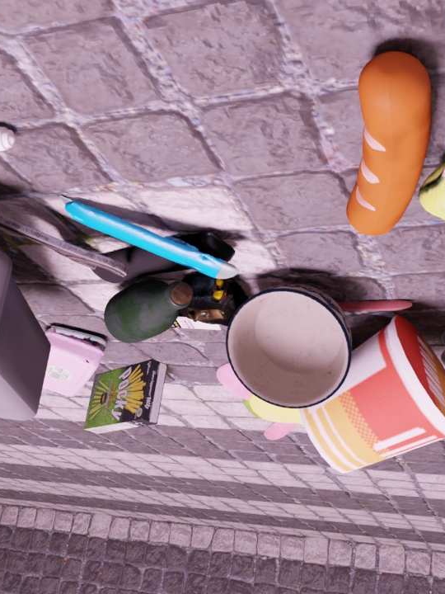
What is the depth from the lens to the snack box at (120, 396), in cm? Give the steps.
Edges: (90, 396), (161, 396)
Actual span across the line of sight ≈ 9.7 cm
Apparent span = 161 − 90 = 71 px
Focal length ≈ 760 px
Distance from the camera = focal length × actual span / apparent span = 760 × 9.7 / 71 = 103.8 cm
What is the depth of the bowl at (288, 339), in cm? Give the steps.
Edges: (225, 346), (351, 346)
Actual span across the line of sight ≈ 11.8 cm
Apparent span = 351 − 225 = 126 px
Distance from the camera = focal length × actual span / apparent span = 760 × 11.8 / 126 = 71.2 cm
